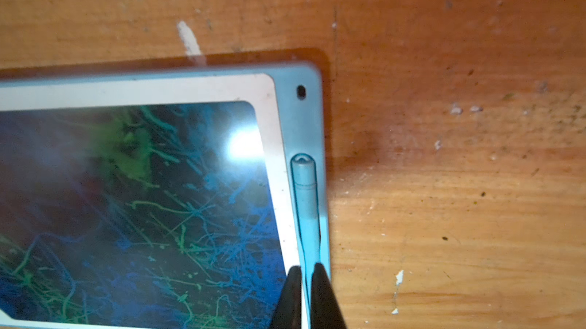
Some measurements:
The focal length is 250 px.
Distance between end-effector fingertips and the stylus at (x=301, y=163) in m? Leave out the unit.
=> 0.042
